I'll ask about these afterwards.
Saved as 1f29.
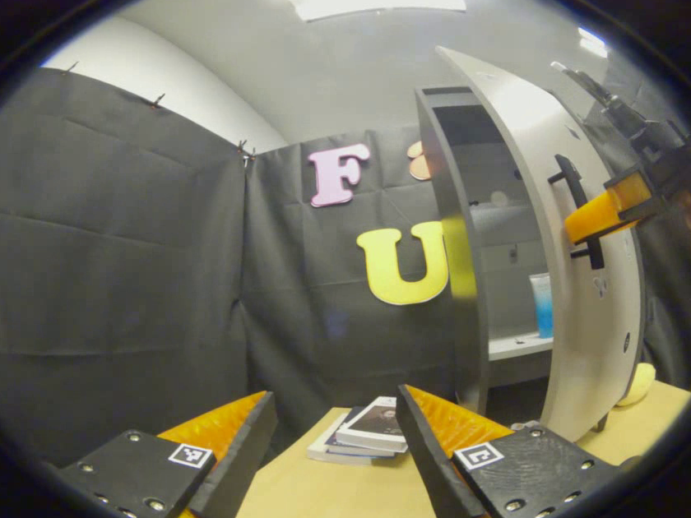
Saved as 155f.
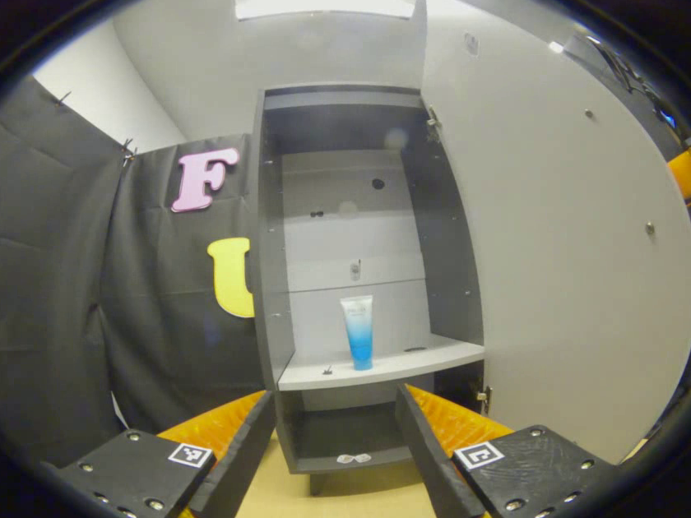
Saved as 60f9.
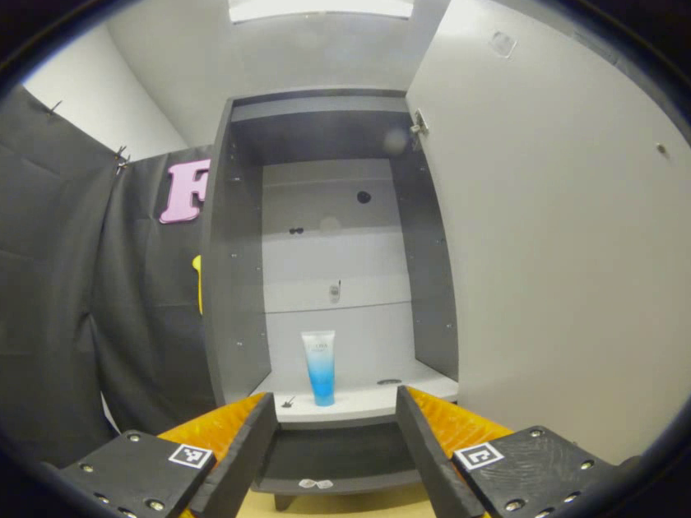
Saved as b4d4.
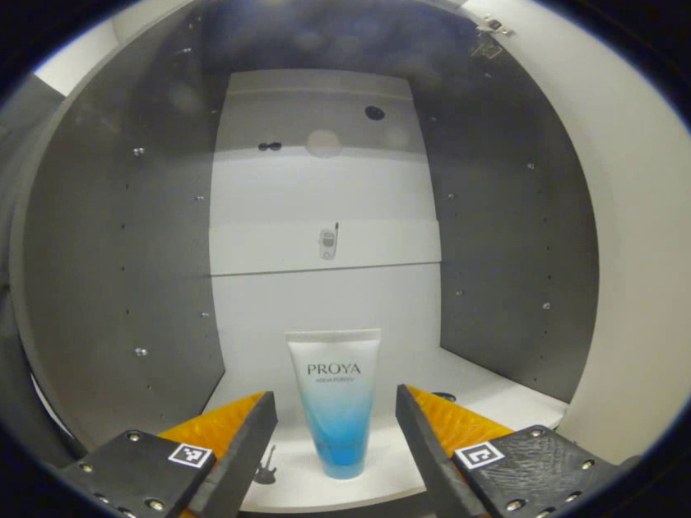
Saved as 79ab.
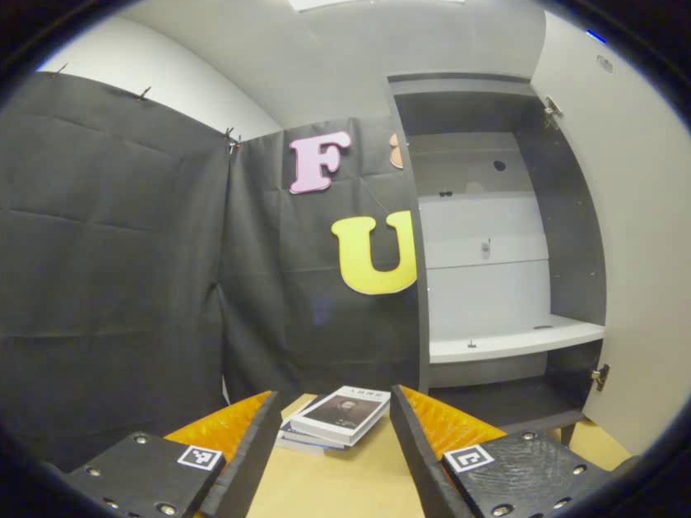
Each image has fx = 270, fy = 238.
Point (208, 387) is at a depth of 9.9 inches.
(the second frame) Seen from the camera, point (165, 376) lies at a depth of 30.9 inches.
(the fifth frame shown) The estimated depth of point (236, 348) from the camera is 11.1 inches.
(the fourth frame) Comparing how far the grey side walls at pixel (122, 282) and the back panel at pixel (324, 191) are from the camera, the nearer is the grey side walls.
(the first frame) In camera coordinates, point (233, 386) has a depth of 35.6 inches.
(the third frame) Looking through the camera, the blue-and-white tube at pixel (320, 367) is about 14.7 inches away.
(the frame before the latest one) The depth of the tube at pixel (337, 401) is 5.1 inches.
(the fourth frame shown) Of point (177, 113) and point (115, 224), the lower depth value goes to point (115, 224).
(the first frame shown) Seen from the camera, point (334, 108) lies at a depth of 93.9 inches.
